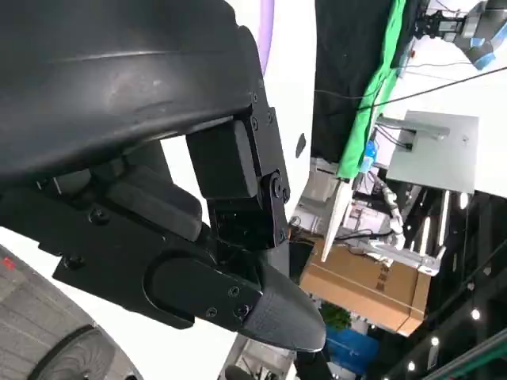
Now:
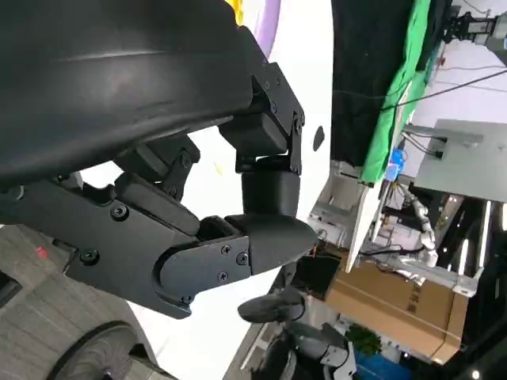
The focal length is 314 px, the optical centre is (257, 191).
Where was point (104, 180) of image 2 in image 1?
hidden
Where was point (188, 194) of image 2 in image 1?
hidden
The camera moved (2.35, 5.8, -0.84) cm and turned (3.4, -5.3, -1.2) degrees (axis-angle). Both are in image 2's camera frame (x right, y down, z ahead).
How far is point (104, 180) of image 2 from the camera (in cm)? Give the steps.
Same point in image 1: hidden, so can't triangulate
Depth: about 24.0 cm
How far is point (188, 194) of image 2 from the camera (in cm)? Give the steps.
Same point in image 1: hidden, so can't triangulate
Depth: about 33.9 cm
